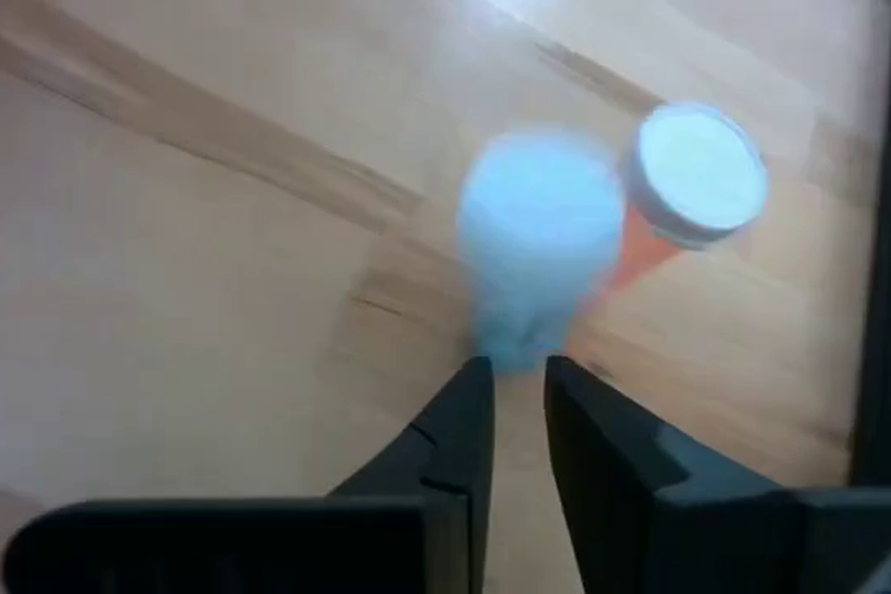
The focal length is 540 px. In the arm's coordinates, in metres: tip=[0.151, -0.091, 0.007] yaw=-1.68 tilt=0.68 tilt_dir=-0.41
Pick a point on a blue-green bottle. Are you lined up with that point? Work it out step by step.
Blue-green bottle: pixel (530, 231)
Going straight down, the gripper lands at: (495, 396)
Gap right in the image ~ -0.010 m (measured parallel to the ground, though from here the point appears right of the landing spot)
Gap up in the image ~ 0.020 m
Image right, in the arm's axes = (cos(yaw), sin(yaw)) = (cos(-1.68), sin(-1.68)) = (-0.109, -0.994)
Image up, in the arm's axes = (-sin(yaw), cos(yaw)) = (0.994, -0.109)
Move = gap right * image right + gap up * image up = -0.010 * (-0.109, -0.994) + 0.020 * (0.994, -0.109) = (0.021, 0.008) m
New position = tip + move = (0.151, -0.091) + (0.021, 0.008) = (0.172, -0.083) m
Length of the move = sqrt(0.021**2 + 0.008**2) = 0.022 m
Lined up (within 0.02 m)? 0.022 >= 0.02, so no
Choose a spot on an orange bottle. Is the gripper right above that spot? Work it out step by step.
Orange bottle: pixel (690, 182)
Going straight down, the gripper lands at: (495, 396)
Gap right in the image ~ 0.019 m
Gap up in the image ~ 0.031 m
Image right, in the arm's axes = (cos(yaw), sin(yaw)) = (cos(-1.68), sin(-1.68)) = (-0.109, -0.994)
Image up, in the arm's axes = (-sin(yaw), cos(yaw)) = (0.994, -0.109)
Move = gap right * image right + gap up * image up = 0.019 * (-0.109, -0.994) + 0.031 * (0.994, -0.109) = (0.029, -0.022) m
New position = tip + move = (0.151, -0.091) + (0.029, -0.022) = (0.180, -0.113) m
Length of the move = sqrt(0.029**2 + (-0.022)**2) = 0.036 m
Lined up (within 0.02 m)? 0.036 >= 0.02, so no
